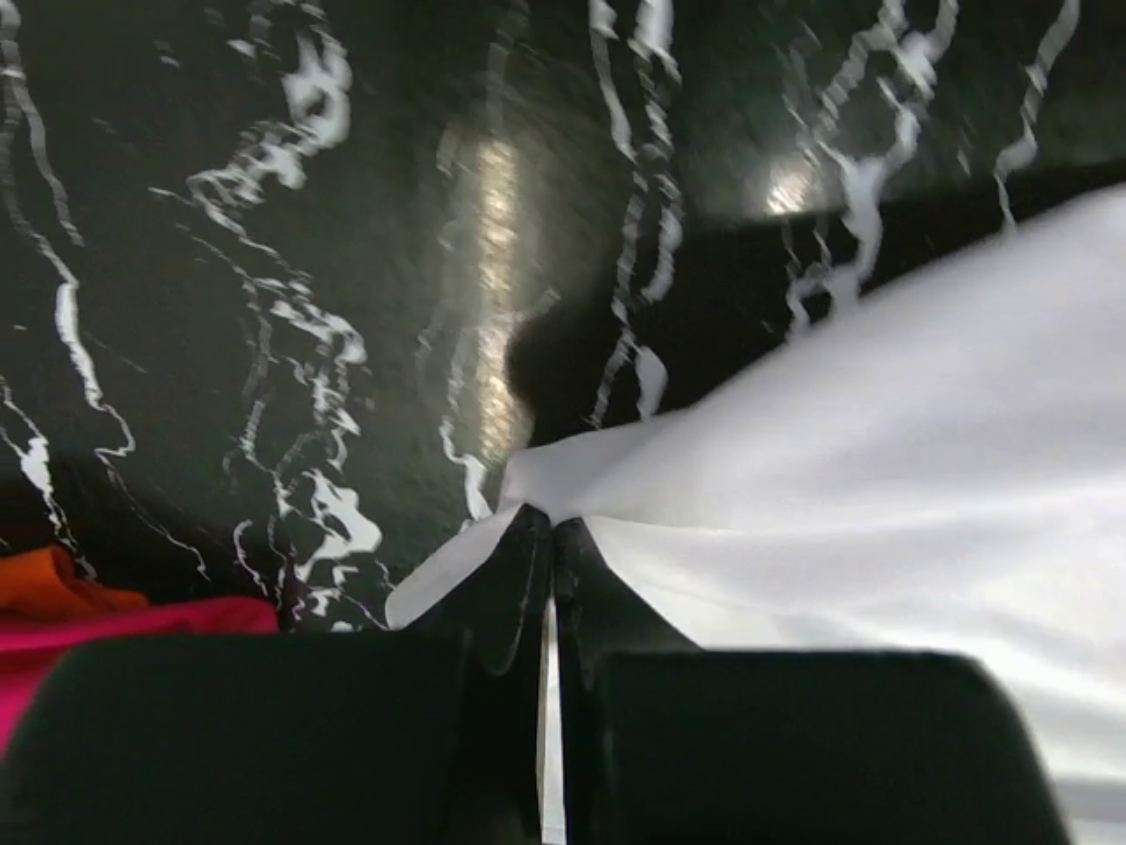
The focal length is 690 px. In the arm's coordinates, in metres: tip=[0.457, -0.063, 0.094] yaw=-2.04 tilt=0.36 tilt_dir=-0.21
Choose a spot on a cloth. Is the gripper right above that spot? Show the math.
Cloth: at (905, 483)
Spot straight below the gripper: (585, 366)
Error right in the picture ≈ 0.102 m
Error up in the picture ≈ -0.028 m
Picture right, in the arm's axes = (cos(yaw), sin(yaw)) = (cos(-2.04), sin(-2.04)) = (-0.452, -0.892)
Picture up, in the arm's axes = (-sin(yaw), cos(yaw)) = (0.892, -0.452)
Move = error right × picture right + error up × picture up = 0.102 × (-0.452, -0.892) + (-0.028) × (0.892, -0.452) = (-0.071, -0.078) m
Target = tip + move = (0.457, -0.063) + (-0.071, -0.078) = (0.386, -0.141) m
Length of the move = √((-0.071)² + (-0.078)²) = 0.105 m
Lined up (within 0.02 m)? 0.105 ≥ 0.02, so no
